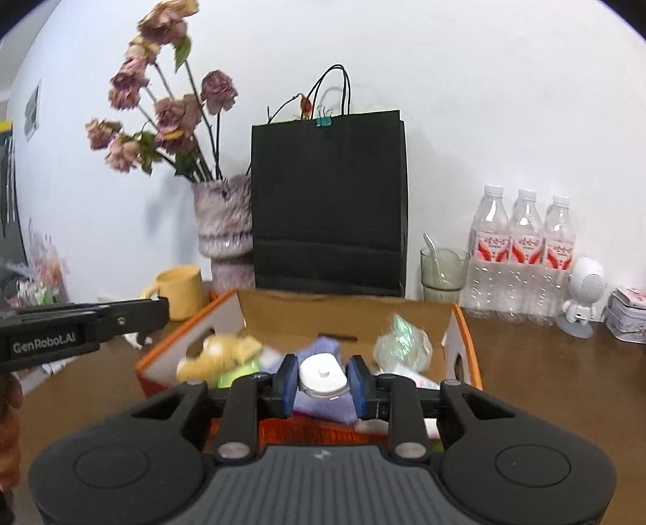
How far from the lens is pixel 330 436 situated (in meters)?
0.208

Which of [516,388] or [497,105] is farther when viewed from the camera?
[497,105]

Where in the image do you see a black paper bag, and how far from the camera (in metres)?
(329, 202), 0.441 metres

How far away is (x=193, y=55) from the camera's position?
0.507m

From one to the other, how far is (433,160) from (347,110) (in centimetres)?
17.8

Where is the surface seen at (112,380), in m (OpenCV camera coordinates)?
(-0.311, 0.131, 0.345)

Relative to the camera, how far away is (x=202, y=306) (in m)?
0.547

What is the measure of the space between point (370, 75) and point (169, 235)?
0.646 meters

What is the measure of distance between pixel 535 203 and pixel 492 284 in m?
0.167

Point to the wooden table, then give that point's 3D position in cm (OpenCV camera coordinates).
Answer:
[545,364], at (32.1, 10.7, 33.9)

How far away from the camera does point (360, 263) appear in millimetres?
453

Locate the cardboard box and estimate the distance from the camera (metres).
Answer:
(456, 319), 0.349 metres

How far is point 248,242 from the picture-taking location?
0.547 metres

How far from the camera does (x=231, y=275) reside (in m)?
0.570

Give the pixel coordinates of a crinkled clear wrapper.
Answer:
(402, 343)

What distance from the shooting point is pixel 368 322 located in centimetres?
41.9

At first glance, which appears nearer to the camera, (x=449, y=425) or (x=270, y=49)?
(x=449, y=425)

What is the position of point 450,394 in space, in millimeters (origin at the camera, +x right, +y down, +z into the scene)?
(37, 31, 80)

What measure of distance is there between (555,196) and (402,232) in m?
0.284

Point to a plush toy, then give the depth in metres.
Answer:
(220, 355), 0.318 metres

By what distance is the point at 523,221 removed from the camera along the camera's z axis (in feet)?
1.315

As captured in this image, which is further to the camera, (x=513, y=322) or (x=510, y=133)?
(x=513, y=322)

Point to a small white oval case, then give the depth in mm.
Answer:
[323, 378], 129 mm
